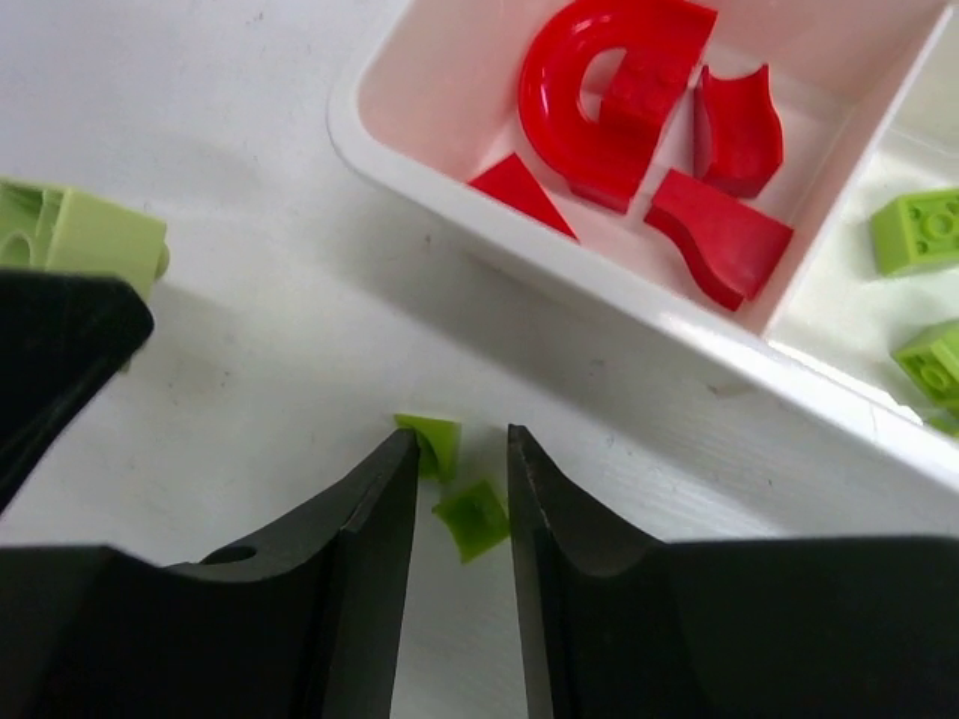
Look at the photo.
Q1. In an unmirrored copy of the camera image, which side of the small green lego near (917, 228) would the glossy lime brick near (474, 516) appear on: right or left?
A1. left

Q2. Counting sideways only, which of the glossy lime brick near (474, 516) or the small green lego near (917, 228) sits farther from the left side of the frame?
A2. the small green lego

